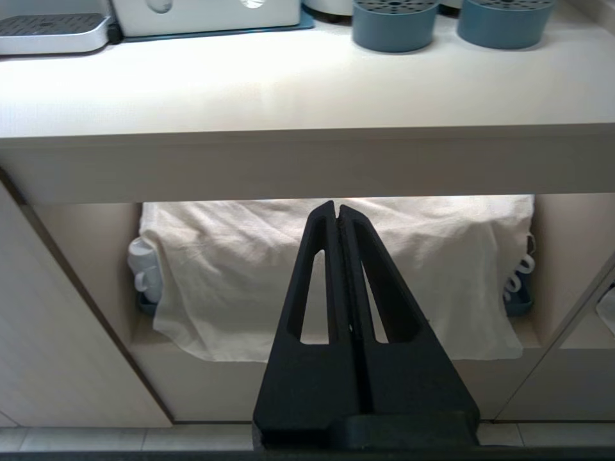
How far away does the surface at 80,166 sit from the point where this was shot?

around 48.5 centimeters

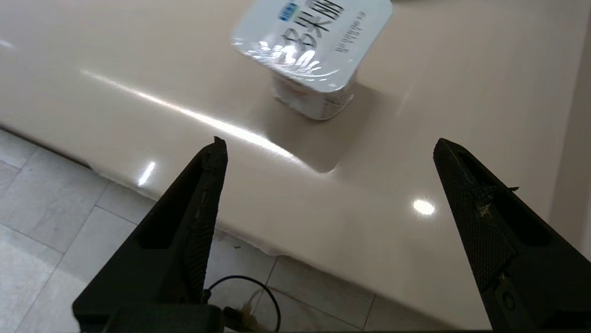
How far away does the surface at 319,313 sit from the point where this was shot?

around 100.2 centimeters

